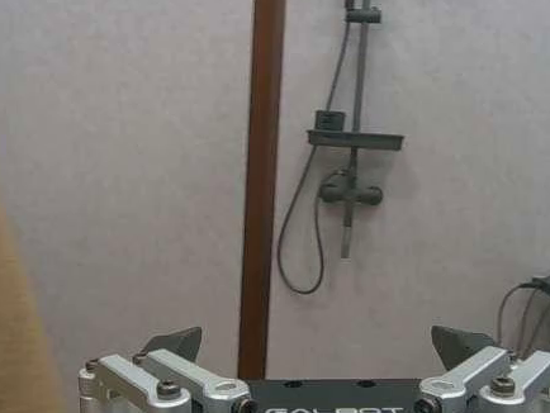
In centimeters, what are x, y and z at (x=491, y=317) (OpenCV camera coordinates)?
(67.0, 34.4, 151.3)

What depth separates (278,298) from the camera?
1.604m

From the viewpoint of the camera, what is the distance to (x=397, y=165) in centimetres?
152.2

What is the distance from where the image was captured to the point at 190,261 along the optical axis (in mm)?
1650

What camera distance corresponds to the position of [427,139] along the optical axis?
4.930ft

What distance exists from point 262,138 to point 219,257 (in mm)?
933

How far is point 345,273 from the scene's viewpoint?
5.165ft

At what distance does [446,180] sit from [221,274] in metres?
0.770

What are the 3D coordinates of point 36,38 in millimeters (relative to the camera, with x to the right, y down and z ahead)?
(-780, -548, 1672)

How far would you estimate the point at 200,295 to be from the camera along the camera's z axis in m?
1.654

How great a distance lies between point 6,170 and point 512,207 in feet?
5.404

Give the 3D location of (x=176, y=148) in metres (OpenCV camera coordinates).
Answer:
(-0.314, -0.184, 1.625)

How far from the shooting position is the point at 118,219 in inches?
66.05

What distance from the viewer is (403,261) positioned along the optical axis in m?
1.543

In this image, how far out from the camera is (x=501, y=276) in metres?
1.499

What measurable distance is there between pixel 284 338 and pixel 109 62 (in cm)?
105.8

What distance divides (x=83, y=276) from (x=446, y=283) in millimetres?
1201

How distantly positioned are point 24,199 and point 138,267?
46.0 cm
